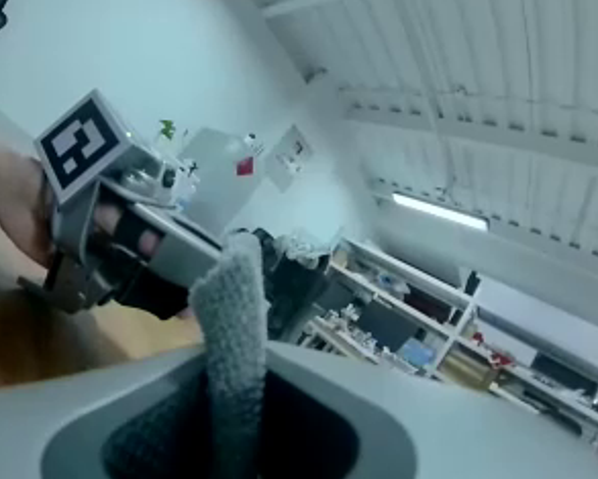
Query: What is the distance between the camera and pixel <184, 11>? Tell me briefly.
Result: I'd estimate 193.9 cm.
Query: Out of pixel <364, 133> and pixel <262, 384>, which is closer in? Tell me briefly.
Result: That's pixel <262, 384>.
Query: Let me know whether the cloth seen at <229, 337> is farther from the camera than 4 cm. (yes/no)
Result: Yes
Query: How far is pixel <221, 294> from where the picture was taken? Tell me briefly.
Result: About 8.9 cm from the camera.
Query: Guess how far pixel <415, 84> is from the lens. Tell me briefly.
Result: Depth: 252.9 cm.
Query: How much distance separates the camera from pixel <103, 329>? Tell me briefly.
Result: Looks like 23.5 cm.
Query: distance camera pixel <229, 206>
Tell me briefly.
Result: Approximately 235.4 cm.
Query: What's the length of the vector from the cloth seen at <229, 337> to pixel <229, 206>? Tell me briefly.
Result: Roughly 234.1 cm.
